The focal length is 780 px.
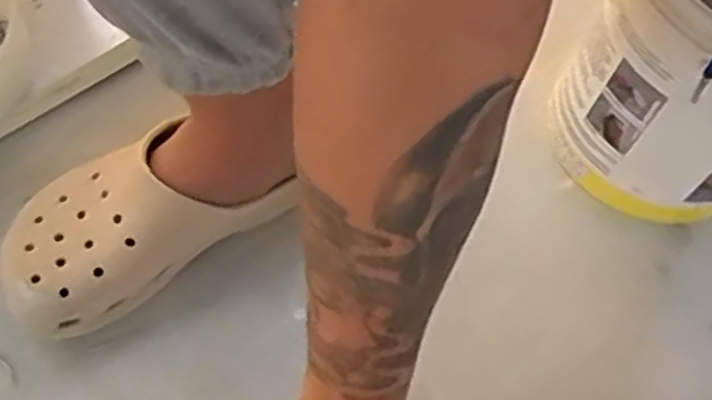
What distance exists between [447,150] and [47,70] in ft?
1.40

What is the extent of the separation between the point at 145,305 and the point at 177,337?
0.108ft

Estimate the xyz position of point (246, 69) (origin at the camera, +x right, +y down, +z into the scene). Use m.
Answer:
(-0.061, -0.073, 0.431)

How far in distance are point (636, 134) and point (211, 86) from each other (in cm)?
29.8

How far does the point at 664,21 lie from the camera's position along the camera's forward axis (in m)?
0.49

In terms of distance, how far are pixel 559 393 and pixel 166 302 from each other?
283 mm

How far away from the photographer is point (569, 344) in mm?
589

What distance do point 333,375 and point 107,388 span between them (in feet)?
0.71

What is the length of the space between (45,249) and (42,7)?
0.24 m

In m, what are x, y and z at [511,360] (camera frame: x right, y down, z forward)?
(0.109, 0.113, 0.576)

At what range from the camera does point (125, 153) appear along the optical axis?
22.12 inches

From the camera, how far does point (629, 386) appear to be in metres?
0.58

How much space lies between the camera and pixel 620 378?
0.58 m

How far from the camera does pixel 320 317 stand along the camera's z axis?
0.37 metres

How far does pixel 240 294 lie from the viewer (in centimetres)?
56.6

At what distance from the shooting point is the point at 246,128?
559 millimetres

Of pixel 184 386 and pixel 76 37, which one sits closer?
pixel 184 386

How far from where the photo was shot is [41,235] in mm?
521

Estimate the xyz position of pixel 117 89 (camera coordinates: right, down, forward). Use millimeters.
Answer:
(-204, -95, 651)

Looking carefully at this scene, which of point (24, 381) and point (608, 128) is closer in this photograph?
point (24, 381)
